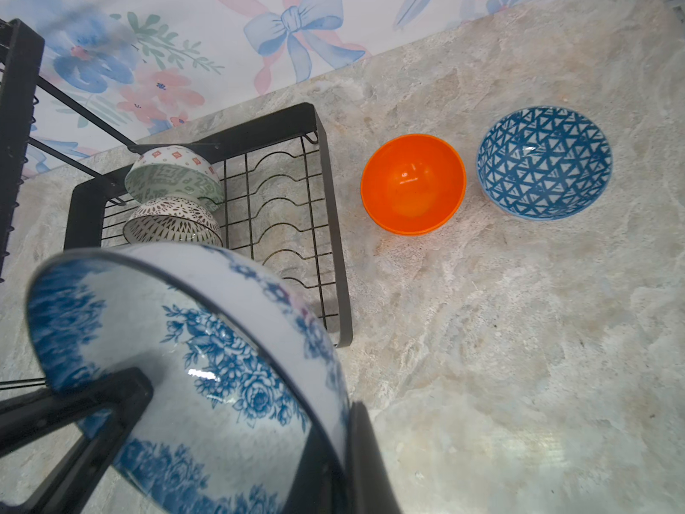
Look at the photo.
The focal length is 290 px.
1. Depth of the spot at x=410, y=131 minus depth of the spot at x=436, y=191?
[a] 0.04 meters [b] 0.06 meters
[b]
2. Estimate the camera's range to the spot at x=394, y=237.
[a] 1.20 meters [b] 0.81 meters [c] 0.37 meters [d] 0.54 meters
[c]
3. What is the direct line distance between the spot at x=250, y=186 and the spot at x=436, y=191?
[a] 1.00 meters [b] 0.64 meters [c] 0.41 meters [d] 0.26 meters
[d]
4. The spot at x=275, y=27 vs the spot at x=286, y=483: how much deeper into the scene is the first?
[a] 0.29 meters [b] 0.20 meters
[a]
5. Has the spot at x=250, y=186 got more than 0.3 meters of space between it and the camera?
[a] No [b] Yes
[b]
